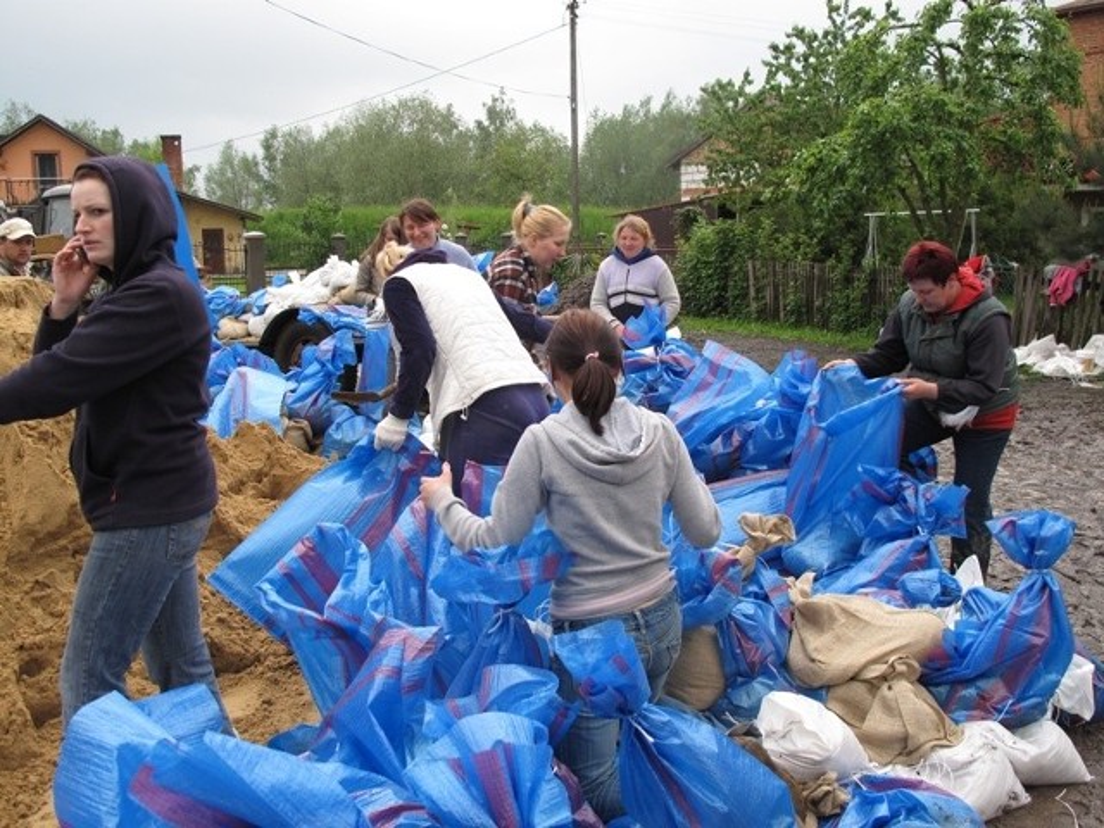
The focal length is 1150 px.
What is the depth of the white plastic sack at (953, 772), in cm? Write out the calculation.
Opposite edges: (894, 775), (980, 727)
Actual size ≈ 26.1 cm
Size in pixels = √((980 − 894)² + (775 − 727)²) = 98 px
Depth = focal length × actual size ÷ size in pixels = 1150 × 26.1 ÷ 98 = 306.3 cm
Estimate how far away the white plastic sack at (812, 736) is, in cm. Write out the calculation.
Opposite edges: (764, 697), (846, 779)
Actual size ≈ 29.7 cm
Size in pixels = √((846 − 764)² + (779 − 697)²) = 116 px
Depth = focal length × actual size ÷ size in pixels = 1150 × 29.7 ÷ 116 = 294.4 cm
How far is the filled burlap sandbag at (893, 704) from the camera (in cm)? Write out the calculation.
Opposite edges: (862, 669), (921, 760)
Actual size ≈ 29.8 cm
Size in pixels = √((921 − 862)² + (760 − 669)²) = 108 px
Depth = focal length × actual size ÷ size in pixels = 1150 × 29.8 ÷ 108 = 317.3 cm
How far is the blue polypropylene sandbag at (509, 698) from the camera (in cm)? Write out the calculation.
Opposite edges: (428, 703), (576, 711)
Actual size ≈ 30.8 cm
Size in pixels = √((576 − 428)² + (711 − 703)²) = 148 px
Depth = focal length × actual size ÷ size in pixels = 1150 × 30.8 ÷ 148 = 239.3 cm
